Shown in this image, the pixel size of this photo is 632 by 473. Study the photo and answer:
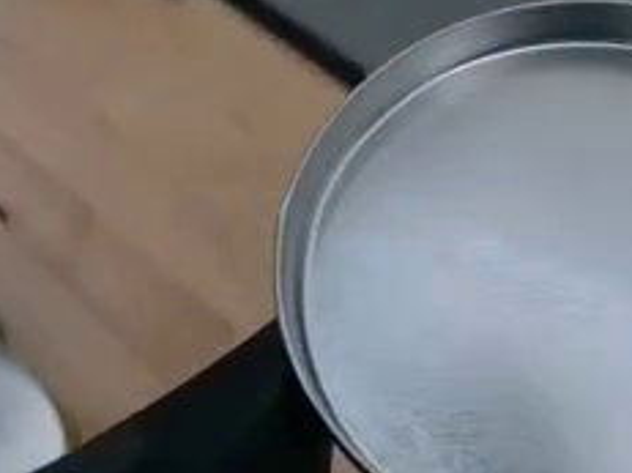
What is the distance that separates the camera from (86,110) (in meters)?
0.591

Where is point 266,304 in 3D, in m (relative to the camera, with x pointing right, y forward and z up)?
(-0.024, 0.511, -0.037)

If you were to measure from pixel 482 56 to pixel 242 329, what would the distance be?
412 millimetres

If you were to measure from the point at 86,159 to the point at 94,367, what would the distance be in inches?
5.24

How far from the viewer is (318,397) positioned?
89mm

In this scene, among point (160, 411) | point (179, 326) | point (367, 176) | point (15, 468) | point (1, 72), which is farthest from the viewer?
point (1, 72)

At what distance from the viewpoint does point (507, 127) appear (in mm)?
102

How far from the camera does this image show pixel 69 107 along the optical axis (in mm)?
594

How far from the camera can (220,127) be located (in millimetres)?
571

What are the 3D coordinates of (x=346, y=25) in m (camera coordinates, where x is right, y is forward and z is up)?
(0.063, 1.749, 0.411)

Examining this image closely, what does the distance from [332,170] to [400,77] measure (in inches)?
0.54

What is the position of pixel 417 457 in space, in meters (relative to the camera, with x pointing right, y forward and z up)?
(0.010, 0.088, -0.022)

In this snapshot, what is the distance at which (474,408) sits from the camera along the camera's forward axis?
88mm

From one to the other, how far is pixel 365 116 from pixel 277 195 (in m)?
0.437

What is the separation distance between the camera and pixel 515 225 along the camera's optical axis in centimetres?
9.6

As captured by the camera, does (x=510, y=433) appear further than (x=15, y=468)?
No

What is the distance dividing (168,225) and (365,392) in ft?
1.516

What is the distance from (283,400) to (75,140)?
520 mm

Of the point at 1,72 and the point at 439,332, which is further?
the point at 1,72

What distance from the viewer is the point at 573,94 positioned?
10.2 centimetres

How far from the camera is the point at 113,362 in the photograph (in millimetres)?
512

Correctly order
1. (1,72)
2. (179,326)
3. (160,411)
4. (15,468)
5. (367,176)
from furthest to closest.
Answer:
(1,72) → (179,326) → (15,468) → (367,176) → (160,411)

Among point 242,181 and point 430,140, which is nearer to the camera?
point 430,140
